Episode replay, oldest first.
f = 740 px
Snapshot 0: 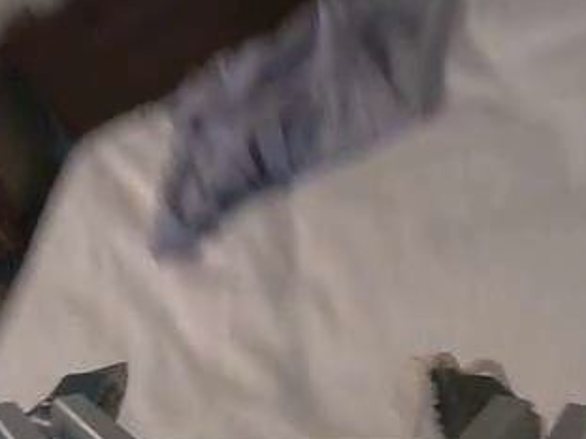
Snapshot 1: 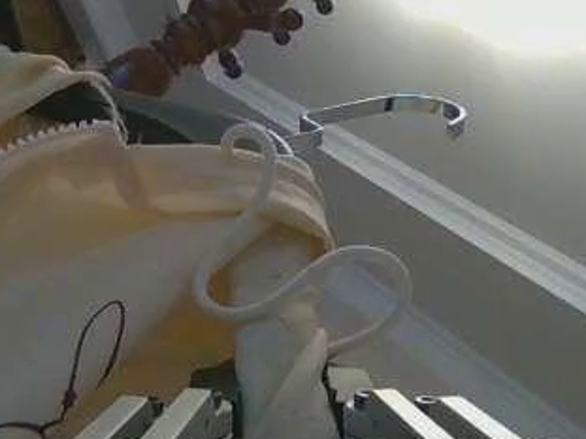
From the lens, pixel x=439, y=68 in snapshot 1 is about 284 cm away.
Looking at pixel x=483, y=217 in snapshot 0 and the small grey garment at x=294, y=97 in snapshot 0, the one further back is the small grey garment at x=294, y=97 in snapshot 0.
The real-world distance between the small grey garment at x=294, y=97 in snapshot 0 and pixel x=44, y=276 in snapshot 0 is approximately 49 cm.
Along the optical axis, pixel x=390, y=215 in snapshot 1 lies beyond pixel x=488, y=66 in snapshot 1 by 102 cm.
